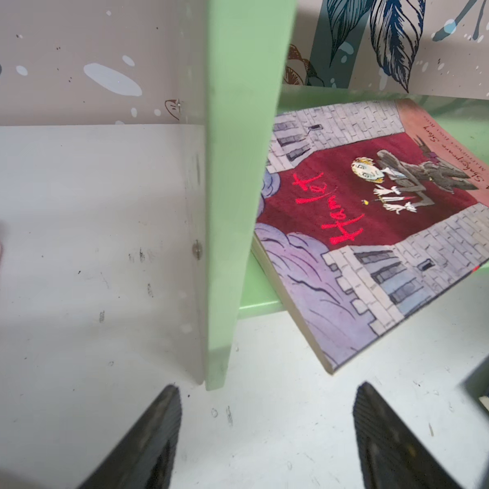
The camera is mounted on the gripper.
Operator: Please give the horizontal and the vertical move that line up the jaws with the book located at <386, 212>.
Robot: 2.6 inches to the right; 1.2 inches up
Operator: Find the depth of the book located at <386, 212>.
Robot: 6.0 inches
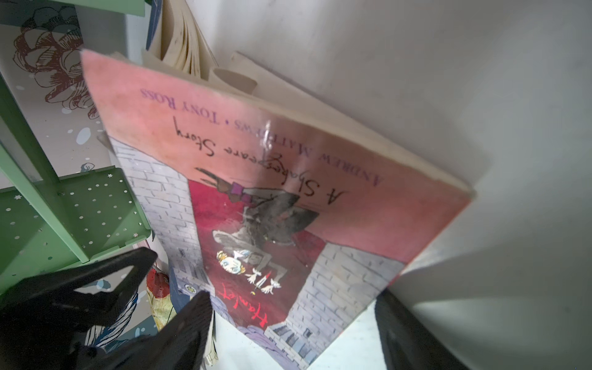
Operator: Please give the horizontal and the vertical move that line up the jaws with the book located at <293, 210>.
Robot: 0.0 inches to the left; 1.6 inches up
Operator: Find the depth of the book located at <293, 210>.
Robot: 3.3 inches
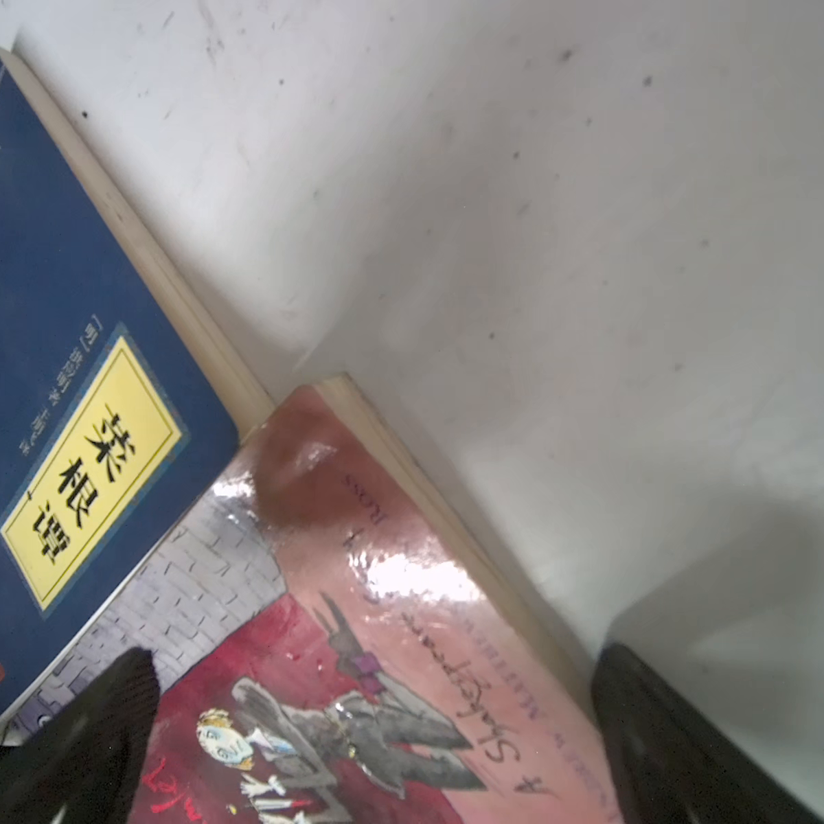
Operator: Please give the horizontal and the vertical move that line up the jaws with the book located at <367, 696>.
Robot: 0.1 inches to the left; 0.8 inches down
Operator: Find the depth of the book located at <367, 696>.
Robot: 4.4 inches
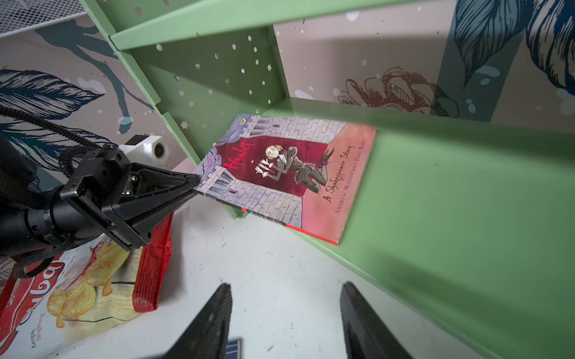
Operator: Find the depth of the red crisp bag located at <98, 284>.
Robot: 10.9 inches
